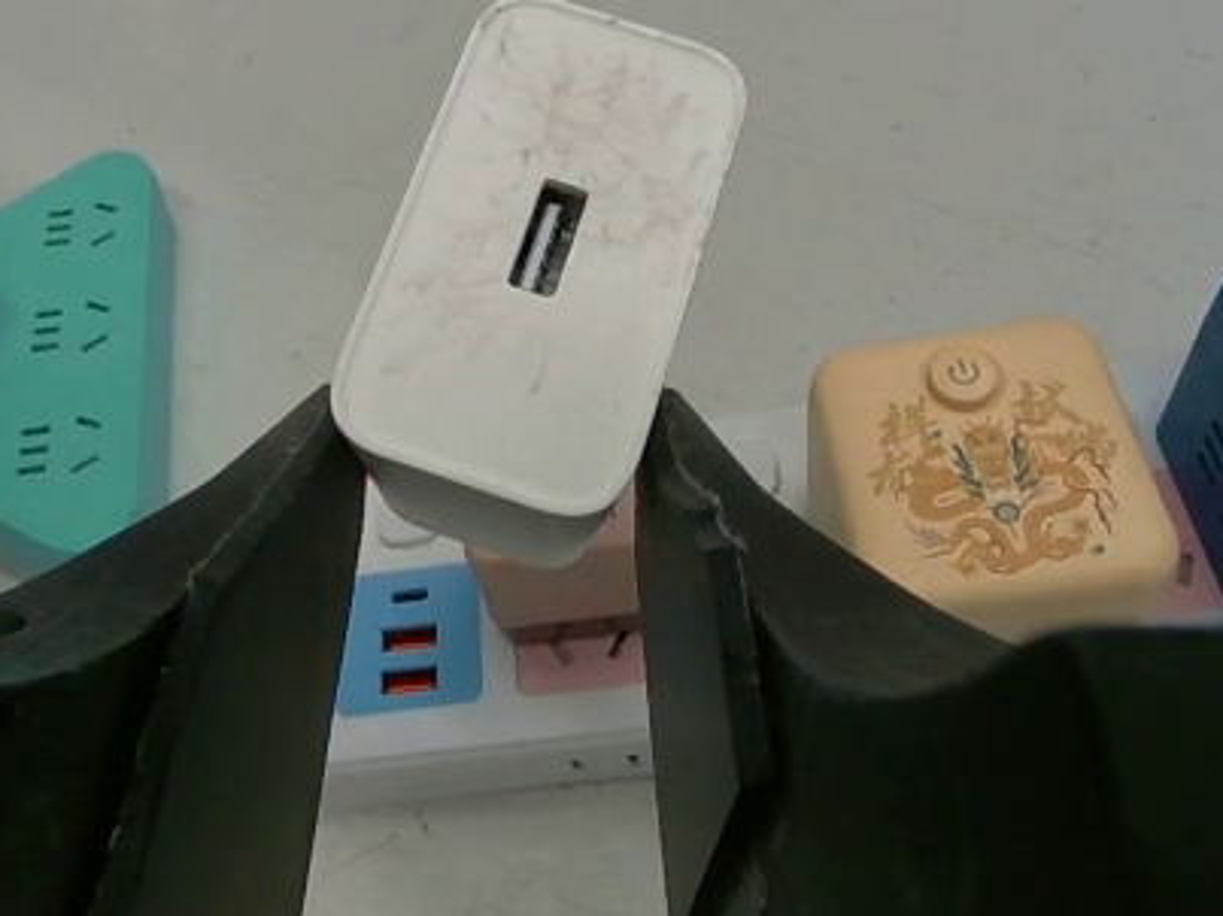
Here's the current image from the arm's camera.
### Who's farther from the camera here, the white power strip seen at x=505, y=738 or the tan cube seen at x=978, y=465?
the white power strip

